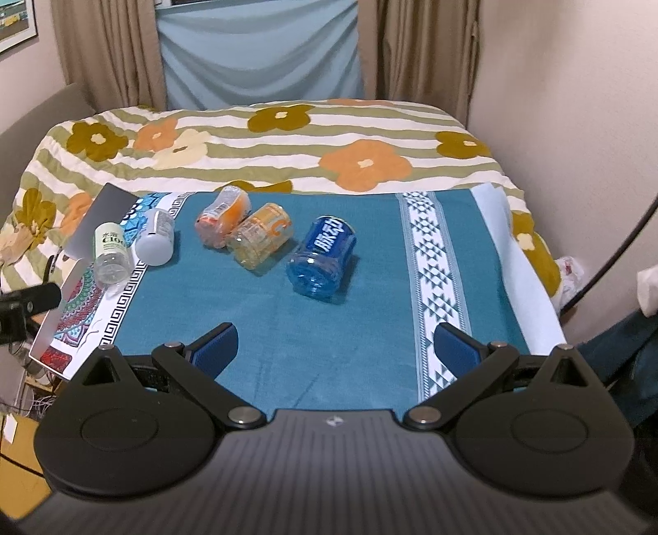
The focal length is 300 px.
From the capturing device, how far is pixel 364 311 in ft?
1.170

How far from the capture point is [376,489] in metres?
0.037

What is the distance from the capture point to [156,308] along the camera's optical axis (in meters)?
0.358

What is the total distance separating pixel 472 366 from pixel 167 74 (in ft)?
6.152

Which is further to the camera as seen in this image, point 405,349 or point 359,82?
point 359,82

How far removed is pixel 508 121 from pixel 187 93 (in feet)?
5.313

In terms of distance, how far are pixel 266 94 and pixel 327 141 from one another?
758mm

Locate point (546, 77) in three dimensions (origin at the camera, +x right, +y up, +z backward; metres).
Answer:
(0.683, 0.562, -0.681)

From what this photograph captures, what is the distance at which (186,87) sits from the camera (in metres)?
1.399

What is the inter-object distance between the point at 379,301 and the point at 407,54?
4.380ft

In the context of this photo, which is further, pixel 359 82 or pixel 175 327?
pixel 359 82

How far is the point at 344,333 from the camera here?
1.105 feet

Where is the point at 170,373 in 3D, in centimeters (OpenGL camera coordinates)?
(-4.3, -3.2, -6.9)

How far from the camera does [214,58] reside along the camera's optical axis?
1.299 metres

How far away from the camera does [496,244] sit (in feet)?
1.359

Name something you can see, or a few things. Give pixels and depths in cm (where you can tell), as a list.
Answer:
- teal cloth [370, 296]: 37.0 cm
- orange-pink cup [224, 218]: 40.4 cm
- yellow-orange cup [261, 237]: 37.7 cm
- blue cup [323, 257]: 33.7 cm
- white cup [155, 237]: 37.6 cm
- green-label clear cup [110, 253]

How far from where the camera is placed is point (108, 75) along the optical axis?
108.8 centimetres

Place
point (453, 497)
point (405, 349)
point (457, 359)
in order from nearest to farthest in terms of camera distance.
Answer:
point (453, 497)
point (457, 359)
point (405, 349)
